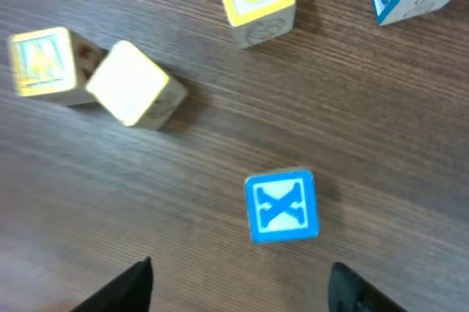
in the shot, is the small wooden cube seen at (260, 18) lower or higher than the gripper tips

higher

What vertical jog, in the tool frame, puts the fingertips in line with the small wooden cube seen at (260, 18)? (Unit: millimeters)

75 mm up

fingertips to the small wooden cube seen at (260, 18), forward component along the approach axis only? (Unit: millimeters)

73 mm

